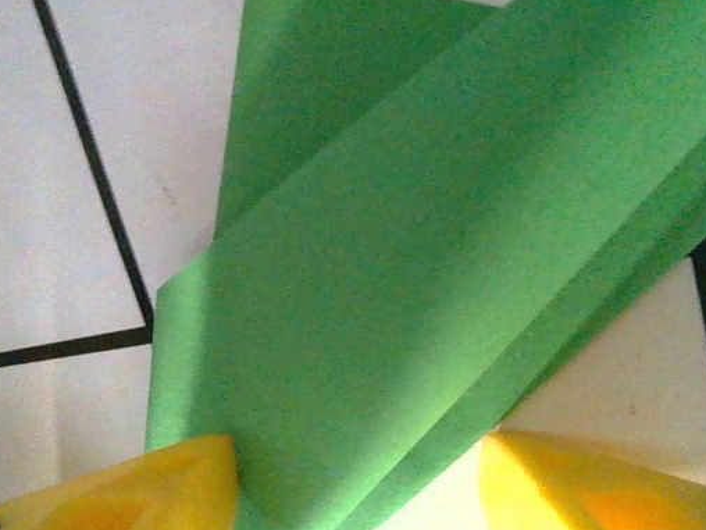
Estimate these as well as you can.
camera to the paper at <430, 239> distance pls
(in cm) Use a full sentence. The paper at <430, 239> has a depth from the camera of 7.9 cm.
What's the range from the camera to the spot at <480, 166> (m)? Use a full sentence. The estimated depth of the spot at <480, 166> from the camera is 0.074 m.
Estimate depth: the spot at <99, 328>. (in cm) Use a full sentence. Looking through the camera, the spot at <99, 328> is about 12.2 cm away.
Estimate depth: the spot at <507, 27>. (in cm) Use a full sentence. The distance between the lens and the spot at <507, 27> is 7.0 cm.
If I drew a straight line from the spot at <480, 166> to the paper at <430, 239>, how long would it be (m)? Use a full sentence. The distance from the spot at <480, 166> to the paper at <430, 239> is 0.012 m.
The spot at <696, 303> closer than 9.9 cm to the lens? yes
